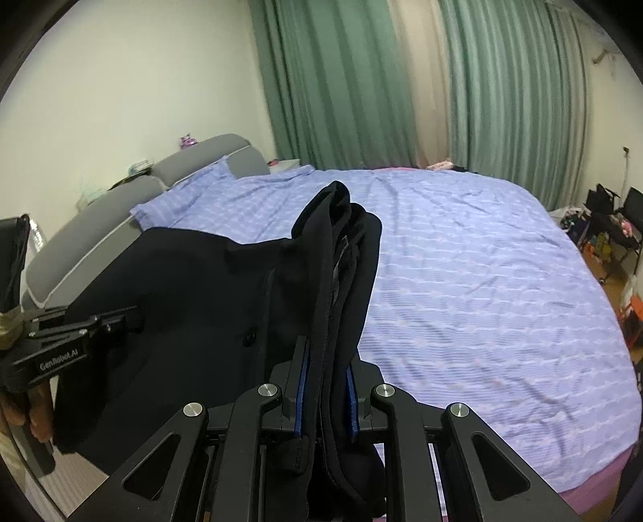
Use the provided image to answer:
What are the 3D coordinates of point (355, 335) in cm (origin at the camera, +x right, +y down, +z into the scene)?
(1.2, 2.7, 11.1)

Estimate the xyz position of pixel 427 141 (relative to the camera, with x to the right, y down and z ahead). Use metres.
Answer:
(0.794, -1.069, 1.694)

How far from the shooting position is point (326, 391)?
0.094m

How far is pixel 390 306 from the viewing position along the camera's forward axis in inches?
20.41

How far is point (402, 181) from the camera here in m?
1.100

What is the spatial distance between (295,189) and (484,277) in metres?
0.912

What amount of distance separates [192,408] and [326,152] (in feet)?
7.238

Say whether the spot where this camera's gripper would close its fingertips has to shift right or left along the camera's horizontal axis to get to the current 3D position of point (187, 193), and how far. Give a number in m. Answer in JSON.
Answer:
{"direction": "left", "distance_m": 0.591}

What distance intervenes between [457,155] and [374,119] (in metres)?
0.731

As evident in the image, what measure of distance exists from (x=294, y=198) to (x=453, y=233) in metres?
0.662

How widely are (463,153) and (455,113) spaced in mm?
335

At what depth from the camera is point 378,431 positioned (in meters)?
0.066

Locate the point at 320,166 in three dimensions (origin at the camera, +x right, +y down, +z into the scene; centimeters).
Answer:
(-7.6, -95.9, 206.0)

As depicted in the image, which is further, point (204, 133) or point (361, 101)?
point (361, 101)

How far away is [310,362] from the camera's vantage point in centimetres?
9.9

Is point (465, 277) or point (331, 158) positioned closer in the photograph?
point (465, 277)

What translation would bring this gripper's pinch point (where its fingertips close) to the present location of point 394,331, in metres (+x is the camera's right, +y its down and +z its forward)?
(0.127, 0.073, 0.336)

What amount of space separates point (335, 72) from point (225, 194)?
1458 millimetres

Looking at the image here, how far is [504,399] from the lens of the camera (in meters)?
0.312

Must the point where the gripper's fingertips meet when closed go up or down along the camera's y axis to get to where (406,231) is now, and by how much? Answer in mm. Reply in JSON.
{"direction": "up", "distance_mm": 172}

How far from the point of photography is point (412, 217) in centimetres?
80.1

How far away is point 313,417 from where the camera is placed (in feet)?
0.273

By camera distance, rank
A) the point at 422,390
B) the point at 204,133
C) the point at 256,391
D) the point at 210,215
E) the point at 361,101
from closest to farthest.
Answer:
the point at 256,391
the point at 422,390
the point at 210,215
the point at 204,133
the point at 361,101

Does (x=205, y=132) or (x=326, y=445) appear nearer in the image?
(x=326, y=445)

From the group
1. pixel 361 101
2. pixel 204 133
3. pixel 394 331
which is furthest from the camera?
pixel 361 101

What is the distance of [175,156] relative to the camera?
0.975 m

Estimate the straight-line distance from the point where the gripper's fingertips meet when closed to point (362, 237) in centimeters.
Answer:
6.3
